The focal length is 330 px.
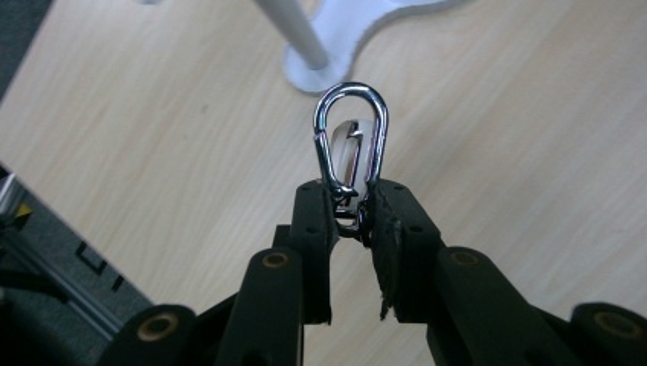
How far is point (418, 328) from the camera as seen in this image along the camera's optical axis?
0.915 feet

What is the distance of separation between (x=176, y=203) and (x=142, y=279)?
87mm

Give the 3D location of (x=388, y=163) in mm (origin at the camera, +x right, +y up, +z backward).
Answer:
(54, 16, -279)

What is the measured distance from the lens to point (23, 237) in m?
1.15

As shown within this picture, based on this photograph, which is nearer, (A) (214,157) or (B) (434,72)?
(B) (434,72)

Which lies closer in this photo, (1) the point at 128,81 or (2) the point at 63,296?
(1) the point at 128,81

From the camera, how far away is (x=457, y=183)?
0.27m

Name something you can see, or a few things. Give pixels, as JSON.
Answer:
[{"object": "small silver carabiner clip", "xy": [351, 138]}]

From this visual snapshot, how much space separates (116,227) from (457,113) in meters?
0.34

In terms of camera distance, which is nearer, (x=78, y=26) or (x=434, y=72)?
(x=434, y=72)

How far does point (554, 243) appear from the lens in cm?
25.6

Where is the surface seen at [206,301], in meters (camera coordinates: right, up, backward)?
(-0.112, -0.113, -0.317)

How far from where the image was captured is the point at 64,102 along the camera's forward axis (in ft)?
1.12

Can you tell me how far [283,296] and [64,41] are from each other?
1.357ft

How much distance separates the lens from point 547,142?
0.25 metres

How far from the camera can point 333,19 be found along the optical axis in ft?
0.89

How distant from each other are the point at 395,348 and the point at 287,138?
0.676ft

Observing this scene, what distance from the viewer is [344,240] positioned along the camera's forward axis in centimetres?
28.9
